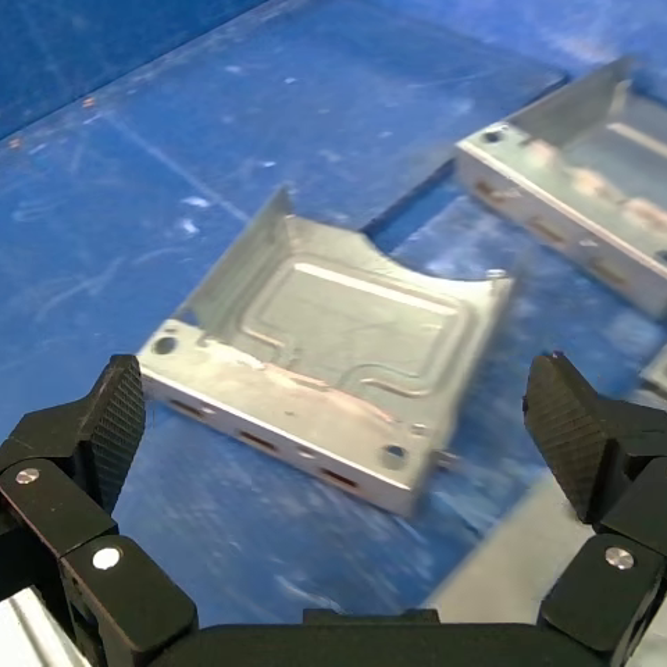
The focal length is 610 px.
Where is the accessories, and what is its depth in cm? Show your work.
Position in the image: (325, 377)
Edge pixels: (205, 277), (460, 398)
Apparent span = sqrt((460 - 205)^2 + (398 - 277)^2) = 282 px
Actual span ≈ 11.0 cm
Distance from the camera = focal length * actual span / apparent span = 610 * 11.0 / 282 = 23.8 cm
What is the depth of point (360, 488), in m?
0.192
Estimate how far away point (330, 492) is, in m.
0.201
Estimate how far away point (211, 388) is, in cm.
21.2
